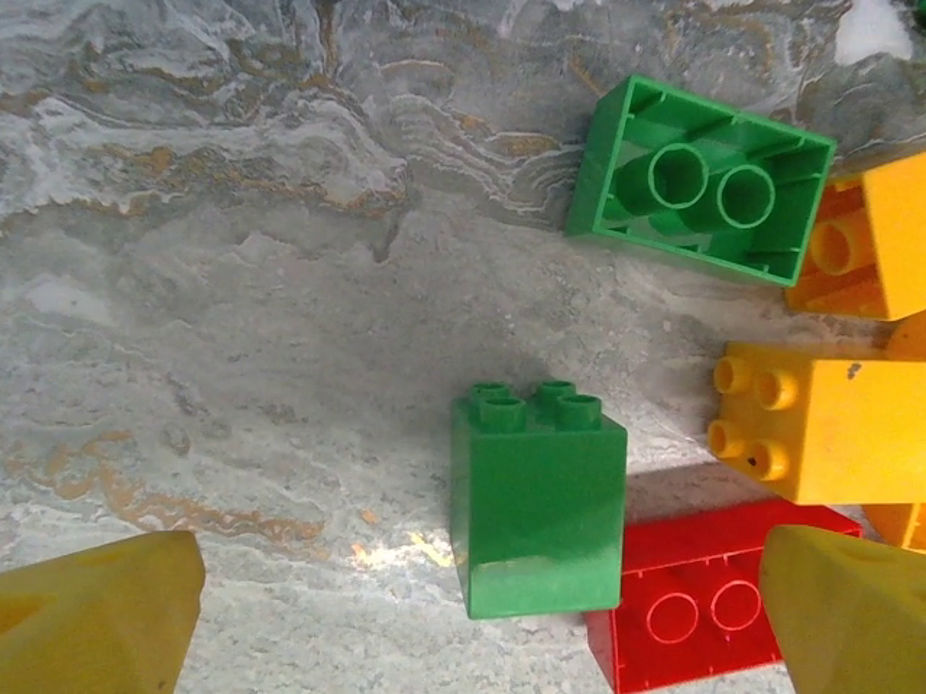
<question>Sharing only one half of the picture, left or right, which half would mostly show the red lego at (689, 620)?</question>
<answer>Right.</answer>
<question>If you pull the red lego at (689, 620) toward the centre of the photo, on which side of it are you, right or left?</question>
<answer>Left.</answer>
